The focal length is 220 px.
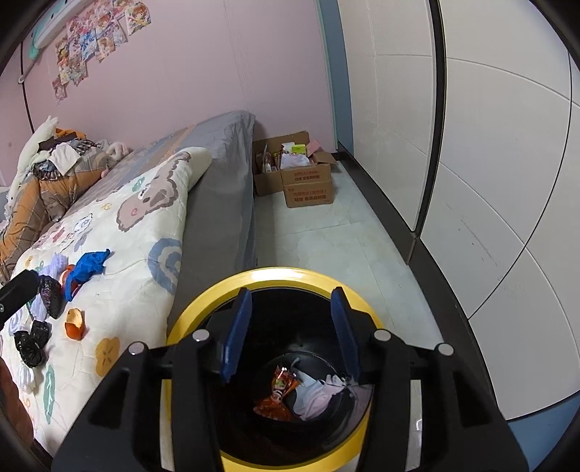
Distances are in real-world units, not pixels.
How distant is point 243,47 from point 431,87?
1288mm

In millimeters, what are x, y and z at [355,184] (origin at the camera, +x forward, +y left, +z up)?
(1441, -432, 348)

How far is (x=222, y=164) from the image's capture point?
0.716 metres

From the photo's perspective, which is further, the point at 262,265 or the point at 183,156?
the point at 262,265

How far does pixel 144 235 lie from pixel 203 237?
0.498 feet

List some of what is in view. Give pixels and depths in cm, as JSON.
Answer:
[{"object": "pale tiled floor", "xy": [326, 236], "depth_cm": 112.6}, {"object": "red crinkled snack wrapper", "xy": [281, 385], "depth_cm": 35.5}]

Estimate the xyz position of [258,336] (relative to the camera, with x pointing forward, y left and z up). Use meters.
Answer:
(0.352, 0.057, -0.172)

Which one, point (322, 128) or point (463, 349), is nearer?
point (463, 349)

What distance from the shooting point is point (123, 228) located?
358 mm

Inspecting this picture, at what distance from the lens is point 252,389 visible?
35.8 cm

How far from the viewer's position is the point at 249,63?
3.828 feet

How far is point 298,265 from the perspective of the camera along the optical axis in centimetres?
101.3

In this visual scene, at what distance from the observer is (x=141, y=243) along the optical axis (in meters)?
0.293

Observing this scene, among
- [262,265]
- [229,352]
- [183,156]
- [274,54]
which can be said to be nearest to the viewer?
[229,352]

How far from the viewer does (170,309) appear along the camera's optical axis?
249 mm

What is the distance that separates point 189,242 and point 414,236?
0.773m

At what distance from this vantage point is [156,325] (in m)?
0.213

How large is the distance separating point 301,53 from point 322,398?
5.750 feet
